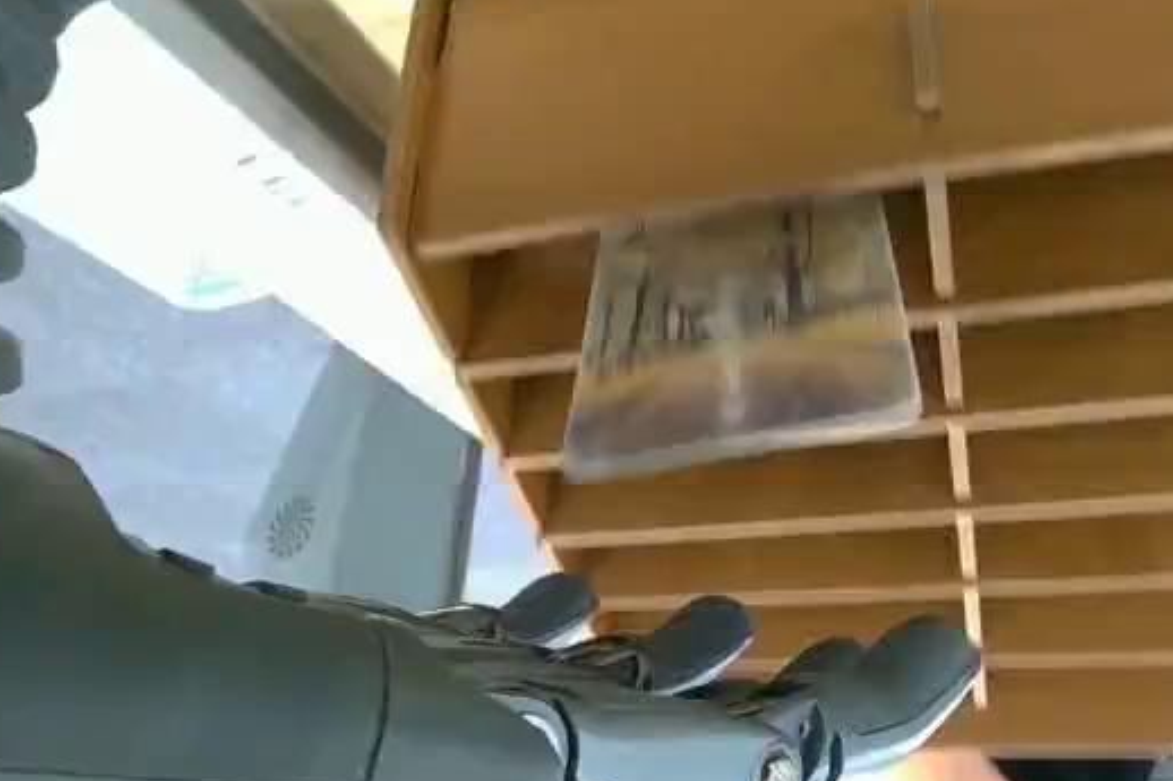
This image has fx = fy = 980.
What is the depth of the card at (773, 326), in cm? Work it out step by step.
Physical size ≈ 5.3 cm
Endpoints: (581, 357), (901, 306)
Size in the image = sqrt((901 - 581)^2 + (357 - 306)^2) = 324 px
Distance from the camera = focal length * physical size / size in the image = 980 * 5.3 / 324 = 16.0 cm
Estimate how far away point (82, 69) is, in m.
0.20
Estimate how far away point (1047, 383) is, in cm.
18.2
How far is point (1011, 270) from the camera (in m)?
0.17
